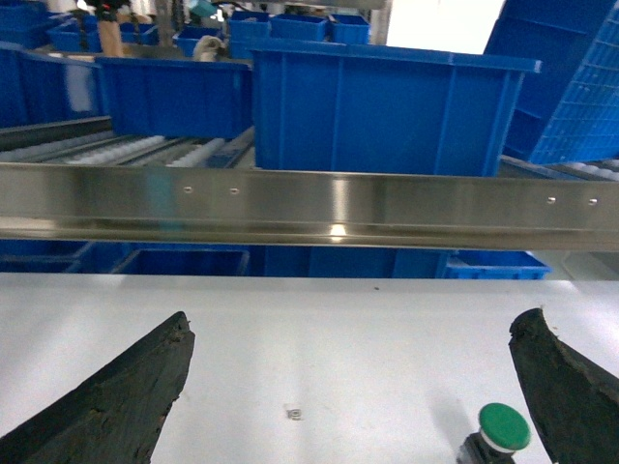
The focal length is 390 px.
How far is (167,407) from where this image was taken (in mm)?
89

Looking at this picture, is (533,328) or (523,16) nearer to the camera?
(533,328)

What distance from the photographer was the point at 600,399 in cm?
7.2

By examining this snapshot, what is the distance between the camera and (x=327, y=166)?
1.602 feet

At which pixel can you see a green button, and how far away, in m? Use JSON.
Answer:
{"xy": [502, 433], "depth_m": 0.294}

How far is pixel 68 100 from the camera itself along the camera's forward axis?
955mm

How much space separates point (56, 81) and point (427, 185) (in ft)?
3.015

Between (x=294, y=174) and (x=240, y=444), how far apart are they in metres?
0.284

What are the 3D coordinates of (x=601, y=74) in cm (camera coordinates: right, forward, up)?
(48.6, 66.8, 28.3)

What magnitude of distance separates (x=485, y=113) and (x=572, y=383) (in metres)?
0.460

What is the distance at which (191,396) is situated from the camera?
390 mm

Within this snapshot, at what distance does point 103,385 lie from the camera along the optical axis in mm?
72

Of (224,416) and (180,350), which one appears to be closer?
(180,350)

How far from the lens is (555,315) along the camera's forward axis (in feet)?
1.778

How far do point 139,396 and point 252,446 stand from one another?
0.315 meters

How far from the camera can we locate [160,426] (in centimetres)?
8.7

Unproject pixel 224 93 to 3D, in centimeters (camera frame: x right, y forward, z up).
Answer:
(-20.4, 86.9, 32.8)

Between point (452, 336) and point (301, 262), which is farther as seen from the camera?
point (301, 262)
